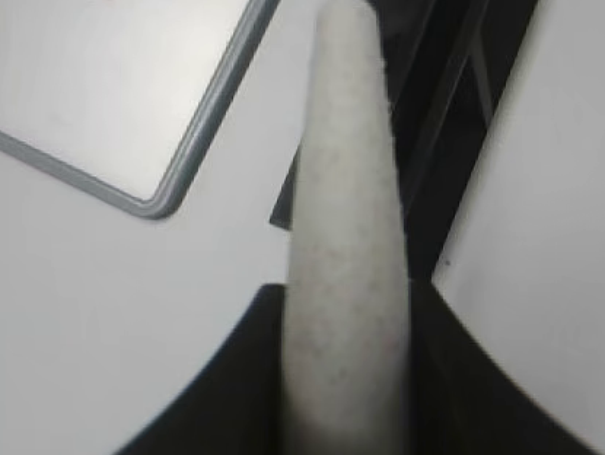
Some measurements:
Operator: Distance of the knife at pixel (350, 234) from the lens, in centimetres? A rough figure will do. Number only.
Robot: 10
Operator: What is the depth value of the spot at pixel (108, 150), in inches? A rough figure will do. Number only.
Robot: 13
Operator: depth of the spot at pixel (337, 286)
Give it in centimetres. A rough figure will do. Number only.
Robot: 10
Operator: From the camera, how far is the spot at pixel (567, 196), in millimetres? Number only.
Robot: 318
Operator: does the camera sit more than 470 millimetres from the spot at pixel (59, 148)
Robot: No
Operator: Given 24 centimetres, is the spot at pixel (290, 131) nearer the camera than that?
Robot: No
